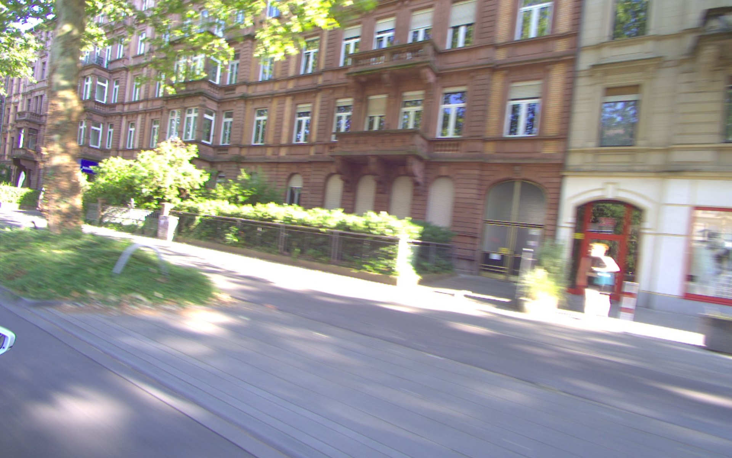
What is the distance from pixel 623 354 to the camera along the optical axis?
20.0ft

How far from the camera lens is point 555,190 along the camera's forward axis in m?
14.1

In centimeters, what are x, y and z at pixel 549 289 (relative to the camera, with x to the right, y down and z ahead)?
(431, 116, 892)

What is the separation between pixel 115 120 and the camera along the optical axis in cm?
3144

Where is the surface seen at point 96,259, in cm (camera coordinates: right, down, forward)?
(-433, 31, 600)

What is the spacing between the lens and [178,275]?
6.32 metres

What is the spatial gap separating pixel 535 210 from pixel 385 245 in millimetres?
7114

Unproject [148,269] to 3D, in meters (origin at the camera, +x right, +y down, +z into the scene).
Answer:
(-3.59, 0.48, 6.17)

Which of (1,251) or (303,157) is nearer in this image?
(1,251)

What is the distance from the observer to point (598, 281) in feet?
28.5

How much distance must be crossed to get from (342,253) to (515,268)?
7293 mm

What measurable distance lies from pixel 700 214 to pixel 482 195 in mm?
7030

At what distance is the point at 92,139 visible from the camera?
33.6 m

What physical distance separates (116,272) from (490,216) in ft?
43.8

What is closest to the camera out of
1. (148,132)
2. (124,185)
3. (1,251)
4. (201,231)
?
(1,251)

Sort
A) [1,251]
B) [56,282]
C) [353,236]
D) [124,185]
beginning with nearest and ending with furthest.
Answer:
[56,282] → [1,251] → [353,236] → [124,185]

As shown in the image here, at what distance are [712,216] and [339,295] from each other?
12.6m

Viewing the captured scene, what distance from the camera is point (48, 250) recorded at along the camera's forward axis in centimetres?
658

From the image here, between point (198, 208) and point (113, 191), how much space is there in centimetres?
772

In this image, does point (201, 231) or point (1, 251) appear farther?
point (201, 231)

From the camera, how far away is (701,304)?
11.5m

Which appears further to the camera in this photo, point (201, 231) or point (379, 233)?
point (201, 231)

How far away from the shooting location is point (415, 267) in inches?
495
